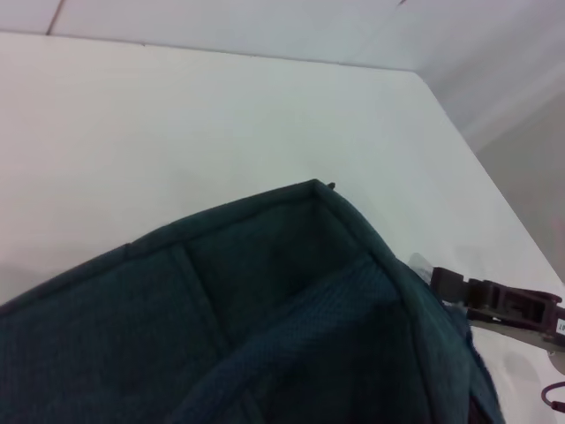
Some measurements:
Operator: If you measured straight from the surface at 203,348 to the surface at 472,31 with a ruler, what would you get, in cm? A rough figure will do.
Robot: Around 67 cm.
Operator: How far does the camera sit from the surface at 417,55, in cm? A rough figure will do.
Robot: Roughly 78 cm from the viewpoint.
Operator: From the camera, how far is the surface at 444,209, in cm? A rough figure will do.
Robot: Approximately 67 cm.
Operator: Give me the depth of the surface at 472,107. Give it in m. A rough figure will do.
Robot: It's roughly 1.17 m from the lens.
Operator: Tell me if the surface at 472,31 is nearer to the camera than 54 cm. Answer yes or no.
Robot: No.
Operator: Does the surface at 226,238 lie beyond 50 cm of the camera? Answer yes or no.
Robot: No.
